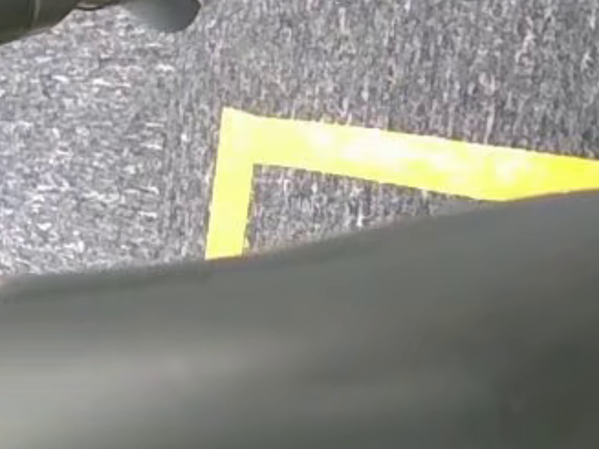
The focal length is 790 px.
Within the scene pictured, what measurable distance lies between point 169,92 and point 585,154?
16.39 inches

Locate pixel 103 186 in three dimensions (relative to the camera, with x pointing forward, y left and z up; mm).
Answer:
(861, 216, 43)

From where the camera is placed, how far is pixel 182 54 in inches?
31.58

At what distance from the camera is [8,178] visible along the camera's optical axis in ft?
3.073

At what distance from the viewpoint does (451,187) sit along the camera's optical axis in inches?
26.17

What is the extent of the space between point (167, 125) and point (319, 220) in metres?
0.204

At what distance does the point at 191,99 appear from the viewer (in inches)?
31.37

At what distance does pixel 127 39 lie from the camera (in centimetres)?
83.8

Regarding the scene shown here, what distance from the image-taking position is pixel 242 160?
0.765m

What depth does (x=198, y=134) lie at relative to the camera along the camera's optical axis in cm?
79.5

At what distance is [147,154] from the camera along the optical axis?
82.8 cm

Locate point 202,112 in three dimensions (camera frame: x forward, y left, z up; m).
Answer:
(0.792, 0.099, 0.114)

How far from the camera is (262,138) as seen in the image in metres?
0.753

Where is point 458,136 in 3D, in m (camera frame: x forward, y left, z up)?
(0.660, -0.133, 0.074)
